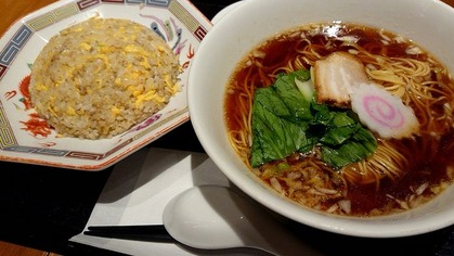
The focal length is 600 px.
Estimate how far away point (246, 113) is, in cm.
41.6
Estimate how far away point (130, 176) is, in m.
0.442
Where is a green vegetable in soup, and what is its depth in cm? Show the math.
Location: (305, 126)
Edges: (253, 109), (375, 149)
Size in pixels = sqrt((375 - 253)^2 + (149 - 109)^2) = 128 px
Physical size ≈ 8.6 cm
Distance from the camera = focal length * physical size / size in pixels = 600 * 8.6 / 128 = 40.3 cm
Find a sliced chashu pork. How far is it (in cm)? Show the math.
Location: (338, 78)
Edges: (323, 102), (352, 55)
Size in pixels = sqrt((352 - 323)^2 + (102 - 55)^2) = 55 px
Physical size ≈ 3.8 cm
Distance from the camera = focal length * physical size / size in pixels = 600 * 3.8 / 55 = 41.5 cm
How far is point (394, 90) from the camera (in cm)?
43.8
